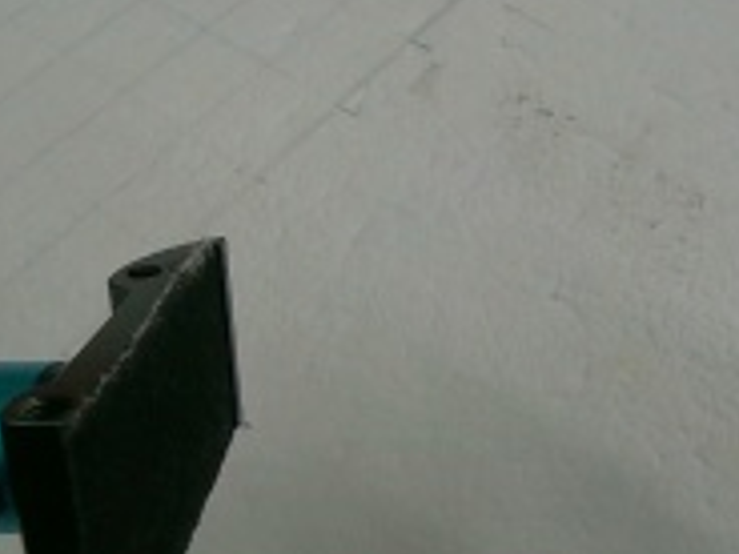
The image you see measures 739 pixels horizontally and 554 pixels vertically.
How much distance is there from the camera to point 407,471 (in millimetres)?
137

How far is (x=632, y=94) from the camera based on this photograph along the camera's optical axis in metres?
0.176

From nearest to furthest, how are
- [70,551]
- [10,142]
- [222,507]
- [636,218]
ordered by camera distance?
[70,551] < [222,507] < [636,218] < [10,142]

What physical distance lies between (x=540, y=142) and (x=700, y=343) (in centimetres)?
5.1

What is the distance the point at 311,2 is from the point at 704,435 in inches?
5.00

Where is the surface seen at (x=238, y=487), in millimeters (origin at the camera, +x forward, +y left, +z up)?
(138, 20, -33)

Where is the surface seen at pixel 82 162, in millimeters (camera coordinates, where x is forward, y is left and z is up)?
(177, 56, 23)

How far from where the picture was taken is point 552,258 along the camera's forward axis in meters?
0.156

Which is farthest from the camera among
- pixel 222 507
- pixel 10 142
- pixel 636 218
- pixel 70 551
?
pixel 10 142

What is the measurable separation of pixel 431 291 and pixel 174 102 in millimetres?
71

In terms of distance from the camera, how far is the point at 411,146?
0.567ft

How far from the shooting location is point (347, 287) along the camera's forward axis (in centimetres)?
15.6

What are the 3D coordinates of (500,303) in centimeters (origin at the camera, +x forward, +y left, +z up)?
(15.1, -2.3, -0.4)

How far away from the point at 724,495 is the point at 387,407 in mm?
54

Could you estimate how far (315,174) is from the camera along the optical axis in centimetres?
17.1

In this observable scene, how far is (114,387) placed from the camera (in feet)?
0.239

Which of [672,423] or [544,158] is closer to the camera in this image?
[672,423]

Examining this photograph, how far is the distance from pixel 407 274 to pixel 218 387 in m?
0.064

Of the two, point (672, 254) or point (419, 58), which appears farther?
point (419, 58)

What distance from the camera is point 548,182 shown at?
0.165 meters

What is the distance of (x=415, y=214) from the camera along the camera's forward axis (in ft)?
0.536
